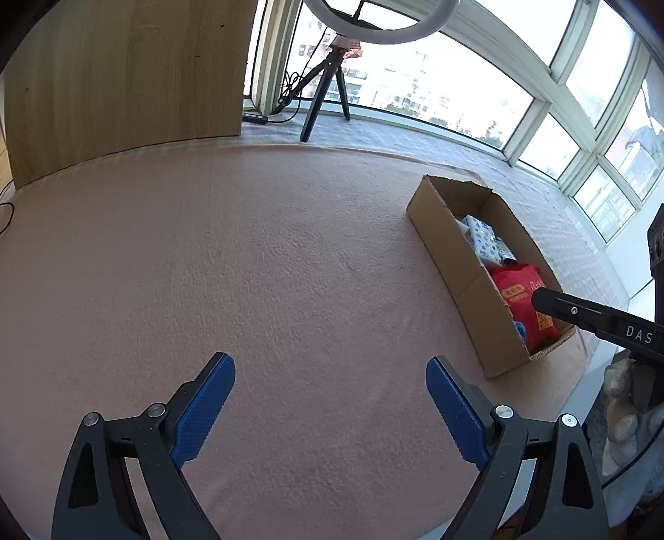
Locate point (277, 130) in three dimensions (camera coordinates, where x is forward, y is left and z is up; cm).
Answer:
(43.5, 10.1, 26.2)

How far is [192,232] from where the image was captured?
252 millimetres

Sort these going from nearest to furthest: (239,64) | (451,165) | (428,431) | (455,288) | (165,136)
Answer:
1. (428,431)
2. (455,288)
3. (239,64)
4. (165,136)
5. (451,165)

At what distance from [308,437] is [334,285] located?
14.3cm

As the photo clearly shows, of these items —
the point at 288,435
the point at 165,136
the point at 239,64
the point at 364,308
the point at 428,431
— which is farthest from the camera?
the point at 165,136

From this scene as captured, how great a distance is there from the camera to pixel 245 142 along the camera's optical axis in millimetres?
389

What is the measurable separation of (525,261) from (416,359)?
25.9cm

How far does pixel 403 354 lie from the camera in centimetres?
22.7

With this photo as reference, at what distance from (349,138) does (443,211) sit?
294 millimetres

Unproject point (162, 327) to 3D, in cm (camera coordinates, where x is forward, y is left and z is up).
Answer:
(18.6, 14.5, -4.8)

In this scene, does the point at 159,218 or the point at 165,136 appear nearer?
the point at 159,218

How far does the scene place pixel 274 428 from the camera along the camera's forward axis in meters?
0.165

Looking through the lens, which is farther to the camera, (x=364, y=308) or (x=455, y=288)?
(x=455, y=288)

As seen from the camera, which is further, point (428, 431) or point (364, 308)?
point (364, 308)

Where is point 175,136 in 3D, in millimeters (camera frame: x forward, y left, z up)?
(350, 267, 234)

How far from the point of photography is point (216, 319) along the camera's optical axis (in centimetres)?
20.5

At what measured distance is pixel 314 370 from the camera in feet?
0.658

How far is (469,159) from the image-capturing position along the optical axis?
2.085ft

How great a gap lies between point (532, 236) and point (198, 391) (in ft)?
2.169

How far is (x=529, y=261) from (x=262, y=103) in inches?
22.56

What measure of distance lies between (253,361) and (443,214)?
0.832 feet

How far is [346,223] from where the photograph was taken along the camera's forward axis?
314 millimetres

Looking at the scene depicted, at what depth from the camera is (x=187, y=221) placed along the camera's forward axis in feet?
0.850
